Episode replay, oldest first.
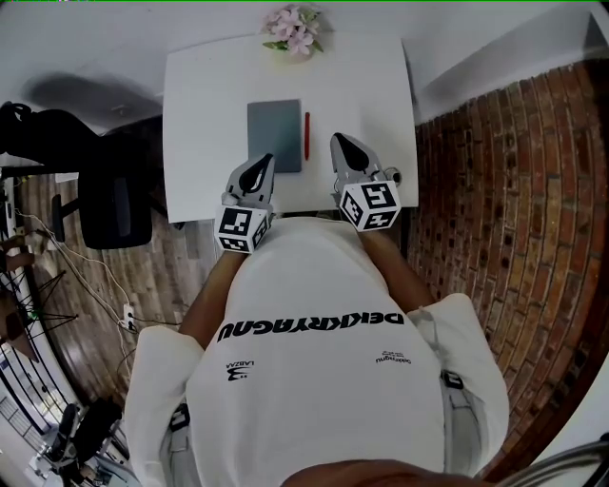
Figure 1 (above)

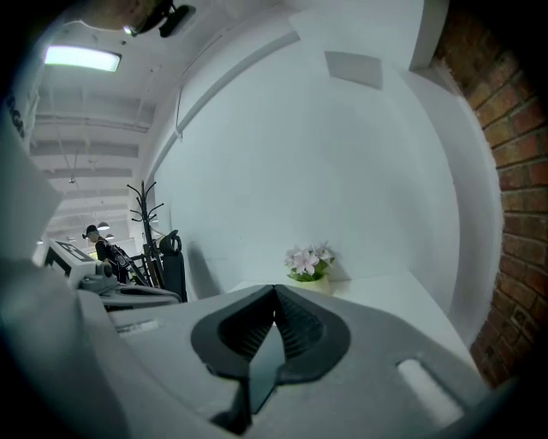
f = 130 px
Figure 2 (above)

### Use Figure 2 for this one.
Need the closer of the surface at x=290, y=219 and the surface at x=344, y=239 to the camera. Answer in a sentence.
Checking the surface at x=290, y=219 against the surface at x=344, y=239, the one with less depth is the surface at x=344, y=239.

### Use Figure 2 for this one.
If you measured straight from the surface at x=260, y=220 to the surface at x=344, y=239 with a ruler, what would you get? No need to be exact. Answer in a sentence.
Between the surface at x=260, y=220 and the surface at x=344, y=239, the distance is 39cm.

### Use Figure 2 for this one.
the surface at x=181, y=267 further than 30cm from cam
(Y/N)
Y

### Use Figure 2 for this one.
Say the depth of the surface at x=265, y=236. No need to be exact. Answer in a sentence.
The surface at x=265, y=236 sits 63cm from the camera.

